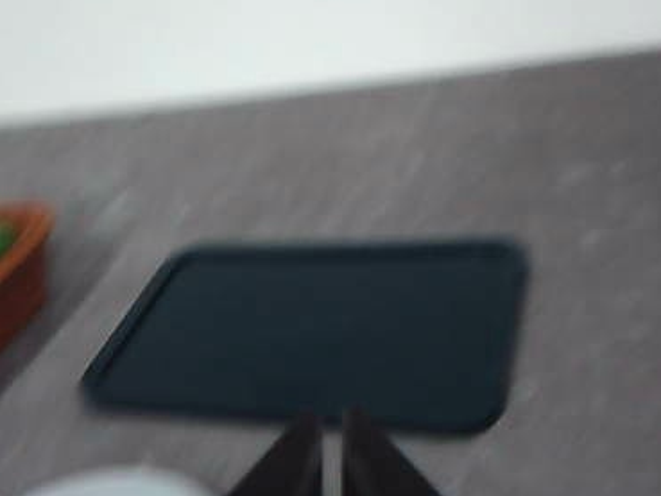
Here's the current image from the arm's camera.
**Question:** How much distance separates the camera from pixel column 588, row 208 (centimetres)? No need to be exact.
**Answer:** It's about 53 cm away.

**Question:** Is a dark tray in the frame?
**Answer:** Yes

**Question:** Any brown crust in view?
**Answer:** No

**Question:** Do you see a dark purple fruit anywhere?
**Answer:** No

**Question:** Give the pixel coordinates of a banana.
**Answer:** I don't see a banana.

